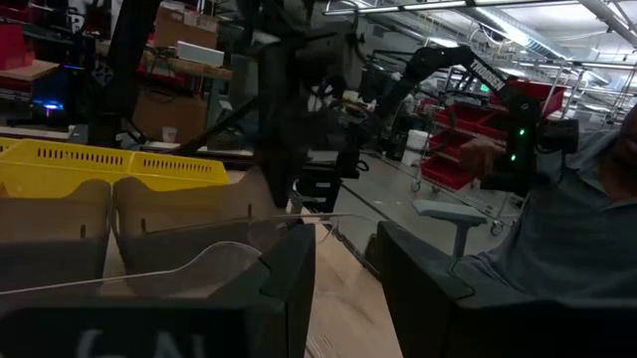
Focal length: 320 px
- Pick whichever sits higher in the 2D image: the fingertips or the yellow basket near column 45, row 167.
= the yellow basket near column 45, row 167
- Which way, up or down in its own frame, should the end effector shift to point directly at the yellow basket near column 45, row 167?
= down
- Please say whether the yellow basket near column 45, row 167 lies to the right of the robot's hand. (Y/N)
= N
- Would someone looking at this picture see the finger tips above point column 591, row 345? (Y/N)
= Y
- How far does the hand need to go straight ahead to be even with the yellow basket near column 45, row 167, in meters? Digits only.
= 0.260
